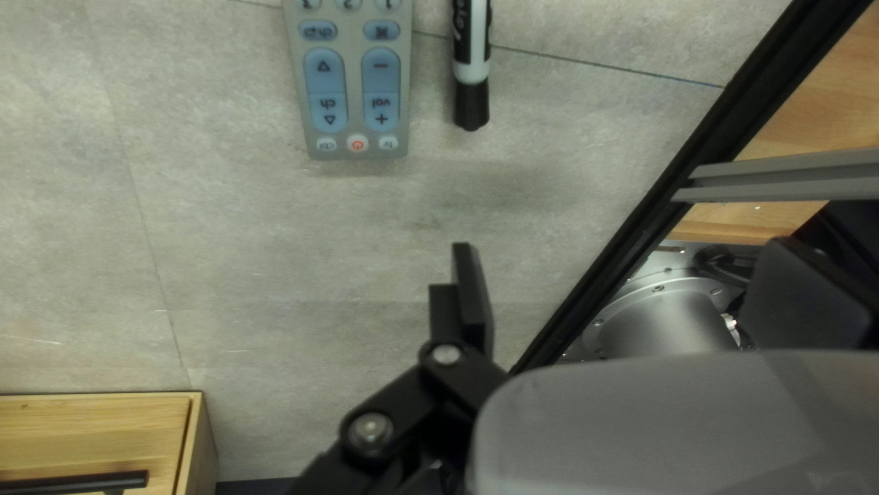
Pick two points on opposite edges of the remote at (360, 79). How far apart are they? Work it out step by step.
Physical size: about 4.6 cm
Edges: (295, 79), (409, 79)
Size in pixels = 409 - 295 = 114 px
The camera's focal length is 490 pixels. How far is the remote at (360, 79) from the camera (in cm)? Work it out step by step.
Distance = focal length * physical size / size in pixels = 490 * 4.6 / 114 = 19.8 cm
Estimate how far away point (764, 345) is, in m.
0.147
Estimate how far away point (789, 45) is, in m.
0.213
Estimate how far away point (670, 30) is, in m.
0.225
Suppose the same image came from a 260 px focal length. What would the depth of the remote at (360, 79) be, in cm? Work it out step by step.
Distance = focal length * physical size / size in pixels = 260 * 4.6 / 114 = 10.5 cm
